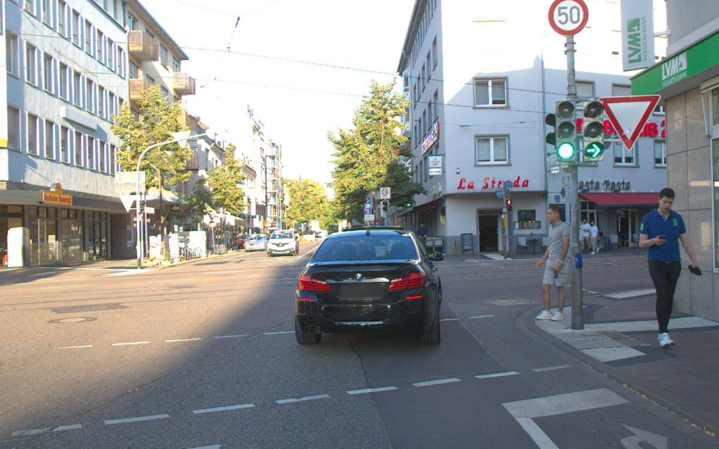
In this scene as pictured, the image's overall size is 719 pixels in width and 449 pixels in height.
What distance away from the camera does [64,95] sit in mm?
35889

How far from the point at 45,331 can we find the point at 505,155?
32.2 metres

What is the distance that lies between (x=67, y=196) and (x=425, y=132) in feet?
87.6

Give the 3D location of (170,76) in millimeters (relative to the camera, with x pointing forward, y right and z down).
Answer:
(56963, -15419, -11497)

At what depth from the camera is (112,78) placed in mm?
42752

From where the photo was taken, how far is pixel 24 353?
28.8 feet

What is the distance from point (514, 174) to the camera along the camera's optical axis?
39.0 metres

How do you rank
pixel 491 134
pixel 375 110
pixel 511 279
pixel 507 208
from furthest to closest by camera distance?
pixel 375 110, pixel 491 134, pixel 507 208, pixel 511 279

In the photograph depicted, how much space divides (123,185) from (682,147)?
30.8m

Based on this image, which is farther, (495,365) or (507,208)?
(507,208)

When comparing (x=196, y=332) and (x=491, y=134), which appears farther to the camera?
(x=491, y=134)

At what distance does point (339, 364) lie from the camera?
25.7ft

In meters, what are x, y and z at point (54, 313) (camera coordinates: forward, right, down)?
(13.03, -5.68, 1.59)

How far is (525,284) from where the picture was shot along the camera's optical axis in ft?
55.7

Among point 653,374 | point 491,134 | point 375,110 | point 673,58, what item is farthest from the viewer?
point 375,110

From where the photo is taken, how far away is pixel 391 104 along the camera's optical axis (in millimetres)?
42973

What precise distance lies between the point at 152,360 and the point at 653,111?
24.3 feet

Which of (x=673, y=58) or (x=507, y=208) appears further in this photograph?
(x=507, y=208)

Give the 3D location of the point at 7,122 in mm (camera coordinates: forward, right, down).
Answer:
(29101, -14634, -4062)

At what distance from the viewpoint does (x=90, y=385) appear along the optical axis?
6.93 meters

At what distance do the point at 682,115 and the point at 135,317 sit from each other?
9.54 metres

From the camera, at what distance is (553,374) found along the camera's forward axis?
23.1ft

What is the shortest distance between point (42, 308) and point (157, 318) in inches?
146
